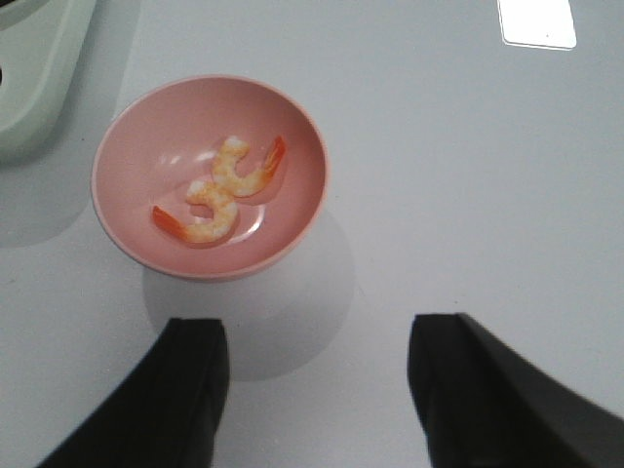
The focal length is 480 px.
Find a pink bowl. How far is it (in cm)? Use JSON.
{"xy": [157, 148], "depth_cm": 31.1}
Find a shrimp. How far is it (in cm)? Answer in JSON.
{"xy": [235, 148], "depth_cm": 32.7}
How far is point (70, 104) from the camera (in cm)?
35.9
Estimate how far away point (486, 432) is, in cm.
7.7
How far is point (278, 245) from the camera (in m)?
0.290
